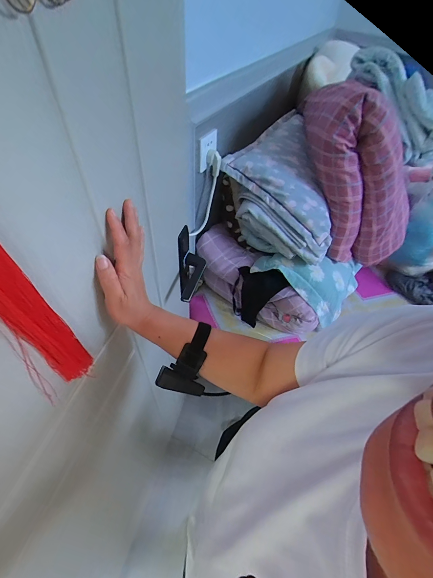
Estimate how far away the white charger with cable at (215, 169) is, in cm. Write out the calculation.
Edge pixels: (215, 150), (196, 237)
Physical span ≈ 25.4 cm
Span in the image = sqrt((215 - 196)^2 + (237 - 150)^2) = 89 px
Focal length ≈ 280 px
Distance = focal length * physical span / span in the image = 280 * 25.4 / 89 = 79.9 cm
